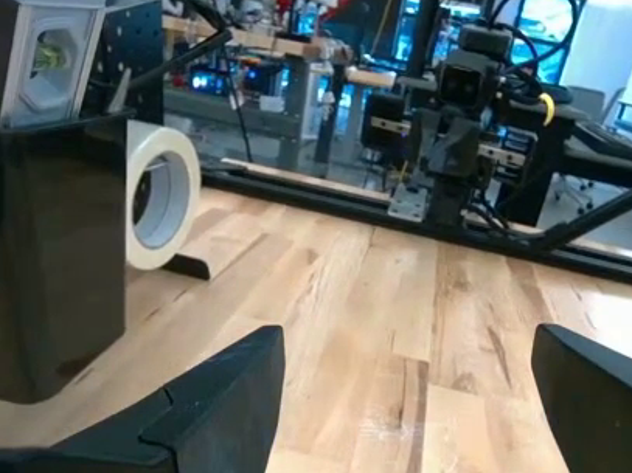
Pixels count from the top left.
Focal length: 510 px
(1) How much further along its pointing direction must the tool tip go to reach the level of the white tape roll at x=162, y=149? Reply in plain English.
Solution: Counting only the direction the gripper points, the white tape roll at x=162, y=149 is ahead of the jaw tips by 29.4cm.
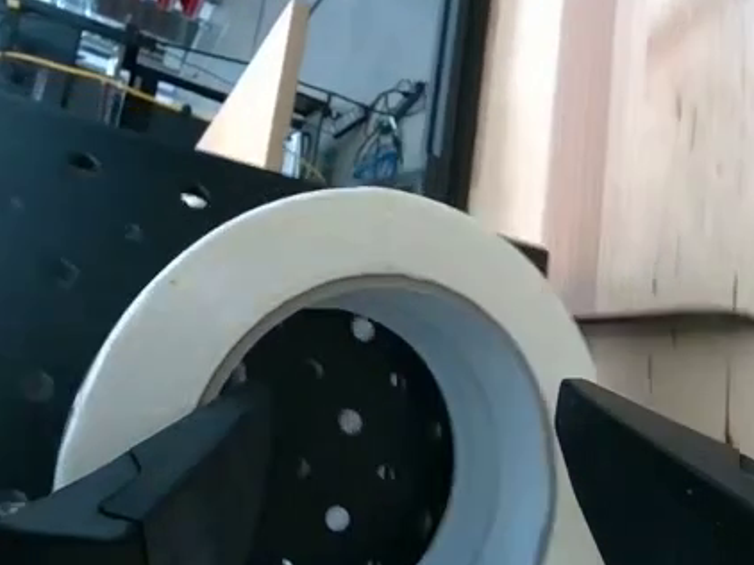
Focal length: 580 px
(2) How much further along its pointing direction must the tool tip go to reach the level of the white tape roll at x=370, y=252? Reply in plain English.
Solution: Counting only the direction the gripper points, the white tape roll at x=370, y=252 is ahead of the jaw tips by 1.0cm.
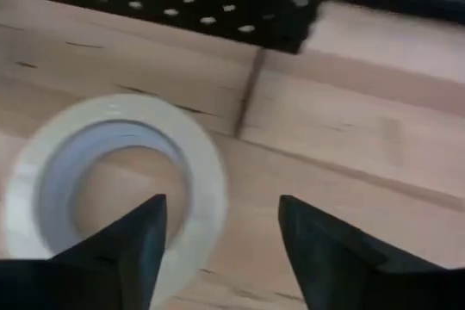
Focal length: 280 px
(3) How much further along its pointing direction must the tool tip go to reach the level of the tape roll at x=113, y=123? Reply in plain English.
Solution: Counting only the direction the gripper points, the tape roll at x=113, y=123 is ahead of the jaw tips by 5.8cm.
